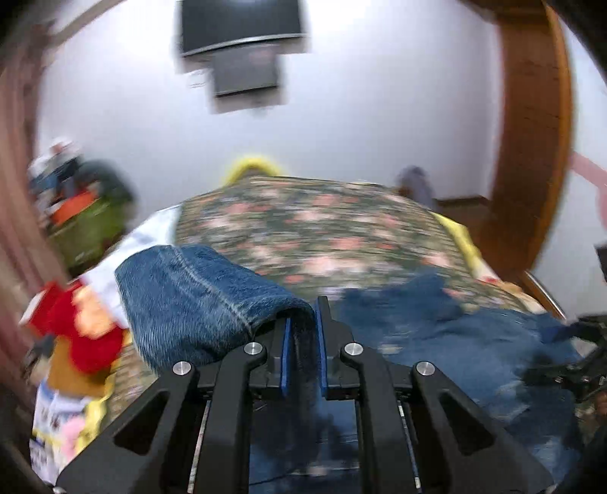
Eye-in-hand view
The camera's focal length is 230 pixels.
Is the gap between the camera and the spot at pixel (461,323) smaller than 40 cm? yes
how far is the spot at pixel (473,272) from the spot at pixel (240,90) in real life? 131.8 cm
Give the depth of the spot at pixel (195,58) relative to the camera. 91.8 cm
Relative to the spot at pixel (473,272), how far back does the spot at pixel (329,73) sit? 69.9 cm
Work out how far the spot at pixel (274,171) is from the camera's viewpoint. 141.5 cm
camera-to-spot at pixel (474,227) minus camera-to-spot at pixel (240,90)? 49.1 cm
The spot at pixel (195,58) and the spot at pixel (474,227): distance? 230.6 cm
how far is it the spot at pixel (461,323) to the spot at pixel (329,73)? 141.7 cm
